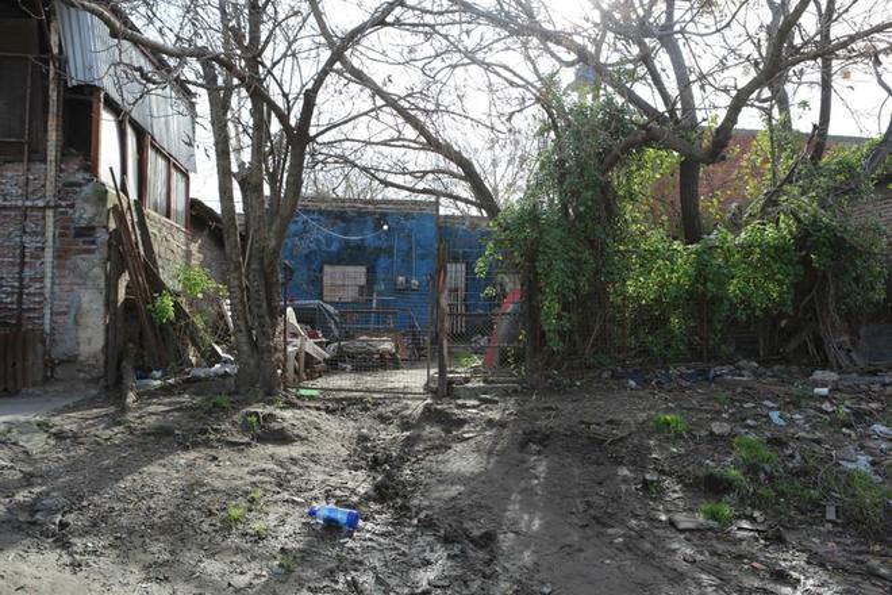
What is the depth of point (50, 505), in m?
4.988
